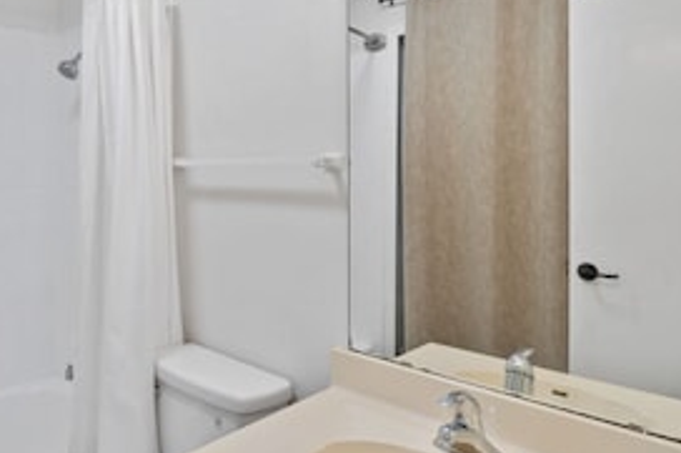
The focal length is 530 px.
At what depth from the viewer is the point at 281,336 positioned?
1528 mm

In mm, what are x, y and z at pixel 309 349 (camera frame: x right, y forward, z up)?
(-114, 1482, -312)

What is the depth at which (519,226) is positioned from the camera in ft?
3.97

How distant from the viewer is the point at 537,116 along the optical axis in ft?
3.81

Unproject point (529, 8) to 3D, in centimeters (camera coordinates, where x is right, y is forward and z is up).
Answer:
(33, 115, 43)

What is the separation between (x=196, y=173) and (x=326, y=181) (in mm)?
473

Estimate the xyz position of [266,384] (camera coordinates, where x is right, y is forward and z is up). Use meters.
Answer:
(-0.22, 1.47, -0.41)

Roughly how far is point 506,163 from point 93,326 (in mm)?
1222

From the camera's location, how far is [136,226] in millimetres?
1537

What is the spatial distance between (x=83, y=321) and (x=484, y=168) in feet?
3.92

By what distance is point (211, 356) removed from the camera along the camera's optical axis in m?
1.61

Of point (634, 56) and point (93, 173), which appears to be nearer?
point (634, 56)

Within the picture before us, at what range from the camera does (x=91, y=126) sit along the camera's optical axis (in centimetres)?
153

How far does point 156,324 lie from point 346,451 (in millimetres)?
719

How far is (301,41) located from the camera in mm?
1412

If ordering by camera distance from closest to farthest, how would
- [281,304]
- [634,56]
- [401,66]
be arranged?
[634,56] → [401,66] → [281,304]

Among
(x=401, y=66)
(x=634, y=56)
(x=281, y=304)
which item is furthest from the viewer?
(x=281, y=304)

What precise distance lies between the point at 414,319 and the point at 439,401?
7.0 inches

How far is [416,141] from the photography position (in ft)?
4.24

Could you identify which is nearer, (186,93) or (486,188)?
(486,188)

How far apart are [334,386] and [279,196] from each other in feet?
1.62

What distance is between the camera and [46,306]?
6.99 feet

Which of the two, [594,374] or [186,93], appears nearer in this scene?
[594,374]
